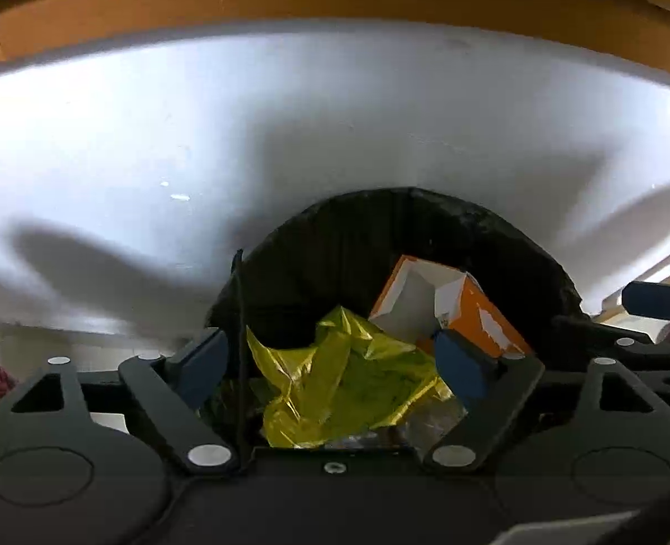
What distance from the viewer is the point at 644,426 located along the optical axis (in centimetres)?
5.7

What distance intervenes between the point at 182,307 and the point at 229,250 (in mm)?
177

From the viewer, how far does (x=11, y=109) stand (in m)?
0.193

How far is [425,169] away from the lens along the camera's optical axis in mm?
289

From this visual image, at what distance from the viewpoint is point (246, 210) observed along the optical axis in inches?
12.73

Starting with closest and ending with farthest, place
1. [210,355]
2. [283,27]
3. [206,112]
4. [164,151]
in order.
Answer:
[210,355], [283,27], [206,112], [164,151]

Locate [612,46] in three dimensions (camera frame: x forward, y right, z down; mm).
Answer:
(155, 144, -112)

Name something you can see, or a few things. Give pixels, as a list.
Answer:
- bin [533, 240]

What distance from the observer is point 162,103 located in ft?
0.703

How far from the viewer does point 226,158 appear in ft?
0.870

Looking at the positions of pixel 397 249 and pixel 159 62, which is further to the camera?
pixel 397 249

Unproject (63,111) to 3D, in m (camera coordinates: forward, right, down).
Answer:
(0.207, -0.171, -0.096)

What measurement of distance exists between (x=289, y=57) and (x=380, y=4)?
6.6cm

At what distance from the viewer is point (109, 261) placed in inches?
15.31

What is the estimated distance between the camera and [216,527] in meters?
0.047

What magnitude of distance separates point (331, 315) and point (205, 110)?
199 mm

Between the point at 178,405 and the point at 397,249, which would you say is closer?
the point at 178,405

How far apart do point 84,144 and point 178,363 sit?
0.210 meters
